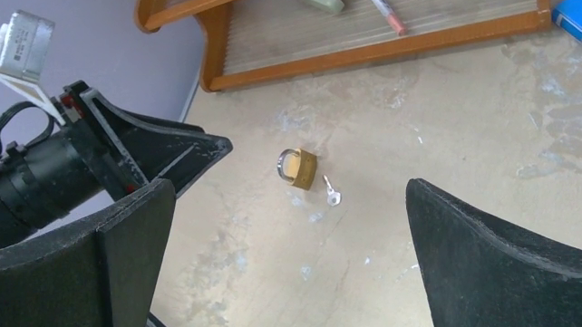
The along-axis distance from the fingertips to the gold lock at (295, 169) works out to 20.4cm.
